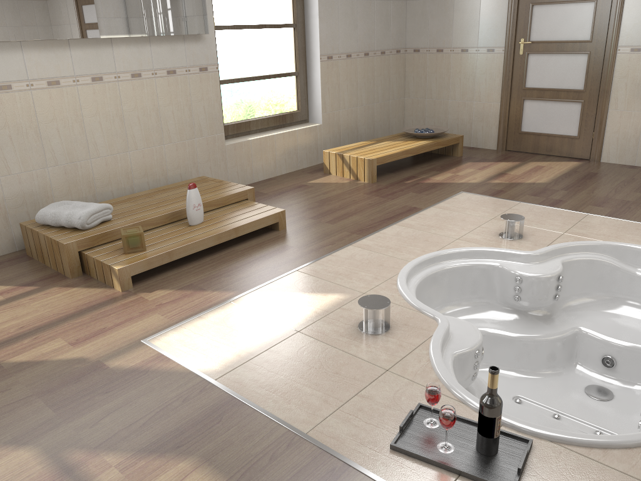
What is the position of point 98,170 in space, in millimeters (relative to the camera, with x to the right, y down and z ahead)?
(-1593, -505, 3984)

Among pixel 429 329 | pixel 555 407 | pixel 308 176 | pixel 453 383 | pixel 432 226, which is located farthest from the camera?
pixel 308 176

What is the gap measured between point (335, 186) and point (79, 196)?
2.09m

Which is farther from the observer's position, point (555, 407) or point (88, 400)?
point (555, 407)

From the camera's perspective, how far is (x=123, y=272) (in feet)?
9.89

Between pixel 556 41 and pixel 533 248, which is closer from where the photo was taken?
pixel 533 248

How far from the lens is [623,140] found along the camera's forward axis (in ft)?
17.2

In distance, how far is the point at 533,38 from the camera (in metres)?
5.54

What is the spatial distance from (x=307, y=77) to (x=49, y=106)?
8.82 feet

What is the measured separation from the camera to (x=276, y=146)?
5257mm

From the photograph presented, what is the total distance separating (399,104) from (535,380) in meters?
4.19

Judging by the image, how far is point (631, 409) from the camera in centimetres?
295

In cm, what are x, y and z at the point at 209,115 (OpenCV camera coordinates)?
(-92, -104, 460)

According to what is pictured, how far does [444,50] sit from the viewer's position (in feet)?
20.3

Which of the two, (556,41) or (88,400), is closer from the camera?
(88,400)

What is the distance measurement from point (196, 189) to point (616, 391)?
276cm

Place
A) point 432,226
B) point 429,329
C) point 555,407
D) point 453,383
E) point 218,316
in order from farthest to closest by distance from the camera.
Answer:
point 432,226 > point 555,407 > point 218,316 > point 429,329 > point 453,383

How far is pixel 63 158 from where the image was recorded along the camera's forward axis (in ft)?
12.4

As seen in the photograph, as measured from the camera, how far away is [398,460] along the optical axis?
70.4 inches

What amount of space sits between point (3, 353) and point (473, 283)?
100 inches

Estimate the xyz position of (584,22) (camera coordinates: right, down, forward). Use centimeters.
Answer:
(248, -204, 520)

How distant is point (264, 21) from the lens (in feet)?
16.6

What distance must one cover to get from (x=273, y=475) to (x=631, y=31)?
505 cm
